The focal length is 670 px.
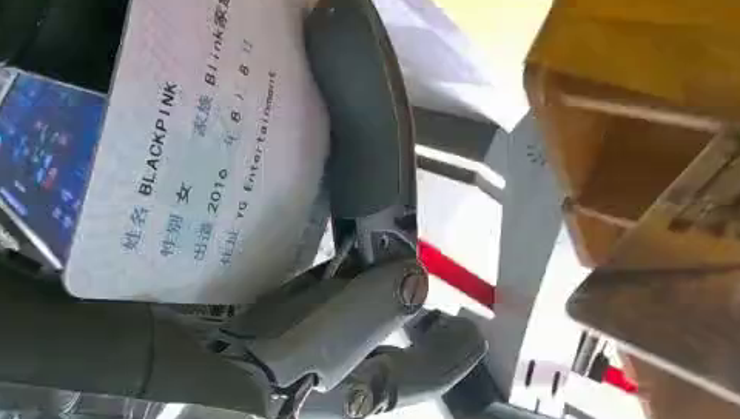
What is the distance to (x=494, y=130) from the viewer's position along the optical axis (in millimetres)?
3141

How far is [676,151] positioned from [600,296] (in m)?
0.063

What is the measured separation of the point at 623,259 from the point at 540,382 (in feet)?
4.076

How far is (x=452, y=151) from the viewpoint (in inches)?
127.59

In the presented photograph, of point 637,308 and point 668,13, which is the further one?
point 668,13

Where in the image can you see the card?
(208, 80)

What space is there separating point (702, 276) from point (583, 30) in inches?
2.11

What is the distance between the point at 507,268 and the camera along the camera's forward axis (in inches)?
49.82

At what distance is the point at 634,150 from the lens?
137 millimetres

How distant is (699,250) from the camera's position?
0.275 feet

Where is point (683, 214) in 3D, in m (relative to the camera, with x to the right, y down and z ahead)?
(0.042, 0.001, 0.090)

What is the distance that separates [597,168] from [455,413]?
3.272 ft

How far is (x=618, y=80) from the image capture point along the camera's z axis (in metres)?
0.109

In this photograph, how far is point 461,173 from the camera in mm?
3182

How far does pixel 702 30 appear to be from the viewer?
10.4cm

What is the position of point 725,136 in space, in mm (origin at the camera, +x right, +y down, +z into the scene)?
(53, -11, 99)
